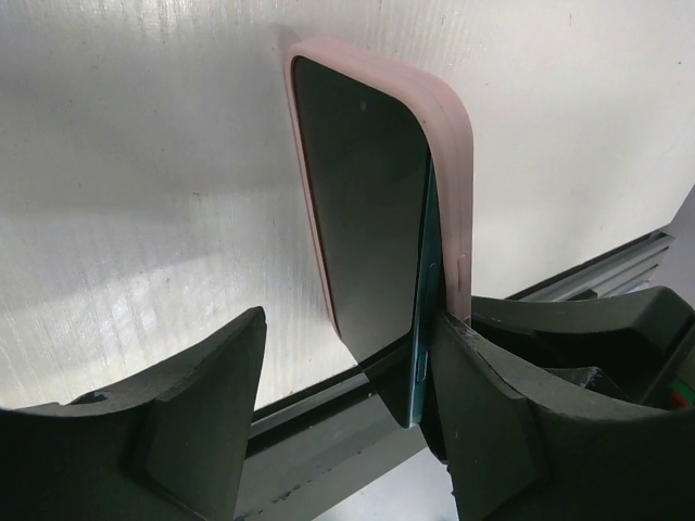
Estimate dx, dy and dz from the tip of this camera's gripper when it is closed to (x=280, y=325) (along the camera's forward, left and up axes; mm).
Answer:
(55, 32, -11)

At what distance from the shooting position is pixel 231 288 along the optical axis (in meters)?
0.176

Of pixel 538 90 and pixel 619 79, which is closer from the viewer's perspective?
pixel 538 90

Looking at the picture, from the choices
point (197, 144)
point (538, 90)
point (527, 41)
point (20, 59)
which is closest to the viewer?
point (20, 59)

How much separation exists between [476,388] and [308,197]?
4.07 inches

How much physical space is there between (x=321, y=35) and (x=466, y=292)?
0.095m

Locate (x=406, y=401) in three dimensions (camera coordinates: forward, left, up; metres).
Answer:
(0.163, -0.021, -0.051)

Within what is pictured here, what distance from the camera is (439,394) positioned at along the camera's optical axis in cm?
12.9

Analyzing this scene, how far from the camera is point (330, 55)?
117 millimetres

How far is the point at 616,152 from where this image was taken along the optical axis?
1.047 feet

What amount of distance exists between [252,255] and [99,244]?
2.19 inches

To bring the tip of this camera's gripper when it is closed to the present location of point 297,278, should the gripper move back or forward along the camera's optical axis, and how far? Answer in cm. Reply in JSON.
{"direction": "forward", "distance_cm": 4.5}

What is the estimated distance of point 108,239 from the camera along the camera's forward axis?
136 mm

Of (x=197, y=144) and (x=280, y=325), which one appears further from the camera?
(x=280, y=325)

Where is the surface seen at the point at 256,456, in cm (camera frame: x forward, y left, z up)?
(25.3, 5.6, -11.3)

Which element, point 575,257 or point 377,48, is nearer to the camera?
point 377,48

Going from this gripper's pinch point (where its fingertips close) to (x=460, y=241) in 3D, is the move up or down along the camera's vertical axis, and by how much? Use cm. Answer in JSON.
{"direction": "up", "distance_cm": 2.4}

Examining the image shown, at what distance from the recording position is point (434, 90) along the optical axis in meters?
0.096

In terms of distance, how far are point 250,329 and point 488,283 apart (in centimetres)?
22.7

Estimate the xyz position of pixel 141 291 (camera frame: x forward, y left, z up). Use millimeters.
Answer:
(153, 75, -9)

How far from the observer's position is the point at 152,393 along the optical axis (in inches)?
2.98

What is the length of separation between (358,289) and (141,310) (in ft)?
0.267

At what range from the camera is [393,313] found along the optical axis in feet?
0.481

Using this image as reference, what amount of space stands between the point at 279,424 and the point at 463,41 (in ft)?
0.731

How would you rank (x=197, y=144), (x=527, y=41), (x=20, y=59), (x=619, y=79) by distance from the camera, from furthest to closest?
(x=619, y=79), (x=527, y=41), (x=197, y=144), (x=20, y=59)

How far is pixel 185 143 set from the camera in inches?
5.26

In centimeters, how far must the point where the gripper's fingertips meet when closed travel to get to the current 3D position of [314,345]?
8.6
